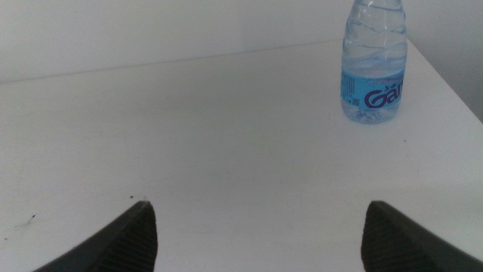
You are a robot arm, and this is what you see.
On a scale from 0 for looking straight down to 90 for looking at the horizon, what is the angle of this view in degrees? 53°
